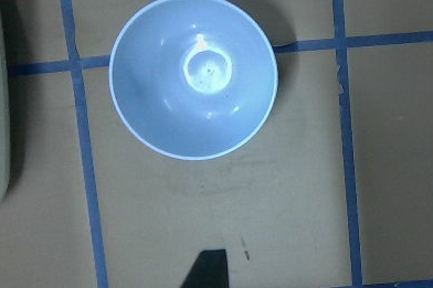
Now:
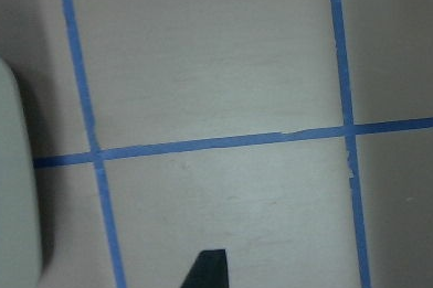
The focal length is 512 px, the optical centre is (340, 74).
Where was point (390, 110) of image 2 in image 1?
[381, 24]
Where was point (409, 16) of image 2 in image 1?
out of view
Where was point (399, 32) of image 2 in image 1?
out of view
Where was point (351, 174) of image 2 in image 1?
[341, 90]
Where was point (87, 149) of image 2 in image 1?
[66, 57]
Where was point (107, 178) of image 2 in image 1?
[85, 88]
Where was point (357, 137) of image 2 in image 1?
[348, 50]
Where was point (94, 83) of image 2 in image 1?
out of view
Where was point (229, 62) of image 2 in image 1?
out of view
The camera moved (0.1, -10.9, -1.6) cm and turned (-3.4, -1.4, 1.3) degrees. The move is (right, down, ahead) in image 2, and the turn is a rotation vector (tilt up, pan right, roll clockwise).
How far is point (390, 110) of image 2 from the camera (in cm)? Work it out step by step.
In image 1: (381, 24)
Lens distortion: small
With the camera's turn undone = (381, 24) rotated by (3.4, 1.4, -1.3) degrees = (392, -8)
Disparity in y = -8 - 110 = -118 px
Pixels from centre = -8 - 74 = -82 px
Depth = (focal length * move down - pixels from centre * move ahead) / disparity = (512 * (-10.9) - (-82) * (-1.6)) / (-118) = (-5580.8 - 131.2) / (-118) = -5712 / (-118) = 48.4 cm
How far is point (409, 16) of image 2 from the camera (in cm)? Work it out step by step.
In image 1: out of view, so can't triangulate
Depth ≈ 46.8 cm
